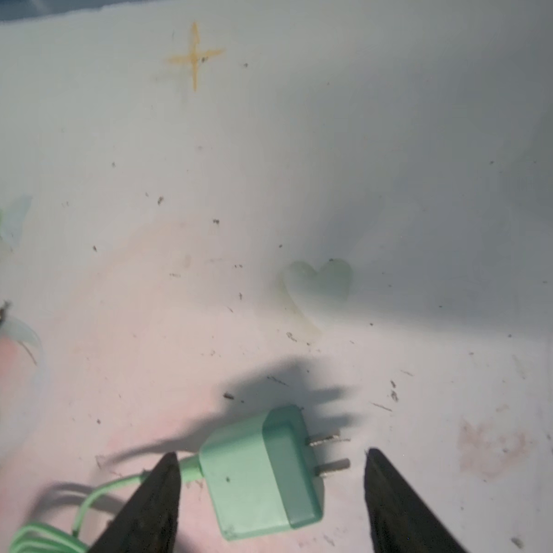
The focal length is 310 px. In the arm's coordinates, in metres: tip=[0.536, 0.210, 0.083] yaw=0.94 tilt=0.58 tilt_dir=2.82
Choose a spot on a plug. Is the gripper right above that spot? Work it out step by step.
Plug: pixel (263, 473)
Going straight down, the gripper lands at: (282, 424)
Offset right in the image ≈ -0.008 m
Offset up in the image ≈ -0.019 m
Image right, in the arm's axes = (cos(yaw), sin(yaw)) = (cos(0.94), sin(0.94)) = (0.590, 0.808)
Image up, in the arm's axes = (-sin(yaw), cos(yaw)) = (-0.808, 0.590)
Move = offset right × image right + offset up × image up = -0.008 × (0.590, 0.808) + (-0.019) × (-0.808, 0.590) = (0.011, -0.018) m
New position = tip + move = (0.536, 0.210) + (0.011, -0.018) = (0.547, 0.192) m
Distance to move = √(0.011² + (-0.018)²) = 0.021 m
Lined up (within 0.02 m)? 0.021 ≥ 0.02, so no
